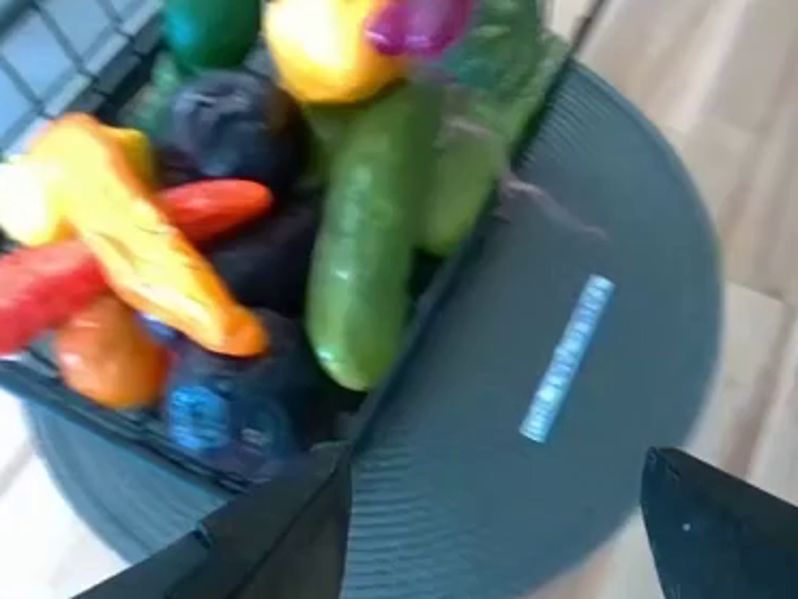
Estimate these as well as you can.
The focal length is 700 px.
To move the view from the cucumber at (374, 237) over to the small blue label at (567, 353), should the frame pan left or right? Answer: right
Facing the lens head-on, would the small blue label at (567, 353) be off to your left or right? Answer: left
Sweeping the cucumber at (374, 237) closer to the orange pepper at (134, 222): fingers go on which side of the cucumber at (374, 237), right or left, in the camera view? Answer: right
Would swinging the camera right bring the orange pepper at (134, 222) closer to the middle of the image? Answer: no
